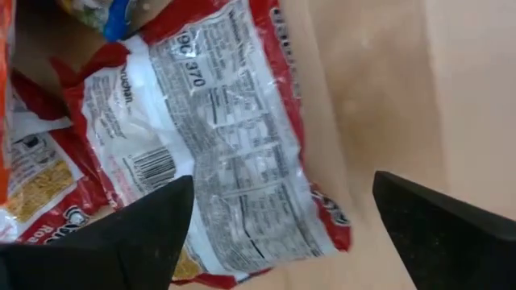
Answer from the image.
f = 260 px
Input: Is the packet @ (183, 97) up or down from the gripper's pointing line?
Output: To aim directly at the packet @ (183, 97), the end effector must shift, in its own frame, up.
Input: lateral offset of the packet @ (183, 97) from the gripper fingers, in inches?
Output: The left/right displacement of the packet @ (183, 97) relative to the tool tip is 1.7 inches to the left.
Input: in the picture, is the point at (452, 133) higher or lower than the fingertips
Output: In the picture, the point at (452, 133) appears higher than the fingertips.
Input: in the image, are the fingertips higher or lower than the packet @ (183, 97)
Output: In the image, the fingertips appear lower than the packet @ (183, 97).
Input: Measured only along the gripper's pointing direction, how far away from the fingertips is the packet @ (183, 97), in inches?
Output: Along the gripper's pointing direction, the packet @ (183, 97) lies ahead of the fingertips by 0.7 inches.
